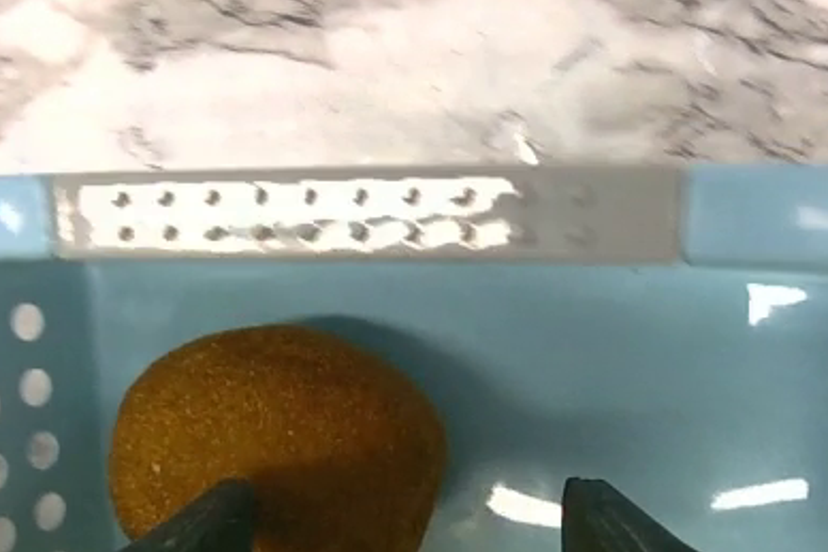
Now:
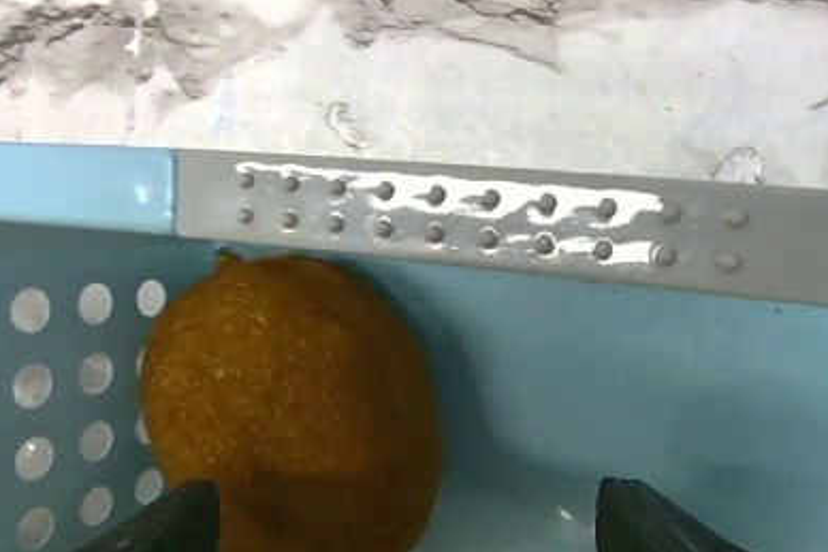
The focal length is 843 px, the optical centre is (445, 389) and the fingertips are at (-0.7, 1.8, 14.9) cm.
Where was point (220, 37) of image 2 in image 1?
[5, 81]
